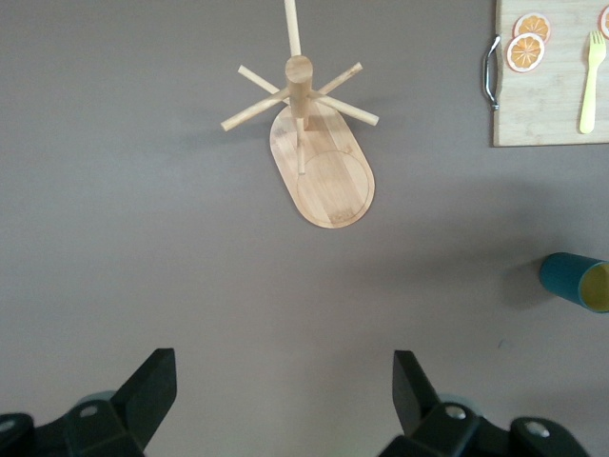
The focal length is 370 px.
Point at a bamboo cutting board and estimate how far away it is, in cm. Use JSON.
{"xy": [540, 100], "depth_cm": 59.7}
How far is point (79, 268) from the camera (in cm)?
63.1
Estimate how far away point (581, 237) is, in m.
0.646
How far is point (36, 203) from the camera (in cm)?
61.5
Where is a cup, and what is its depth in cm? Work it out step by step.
Position in the image: (578, 278)
Edge pixels: (572, 301), (581, 256)
Size in pixels = sqrt((581 - 572)^2 + (301 - 256)^2) = 46 px
Actual size ≈ 7.4 cm
Distance = focal length * actual size / size in pixels = 370 * 7.4 / 46 = 59.5 cm
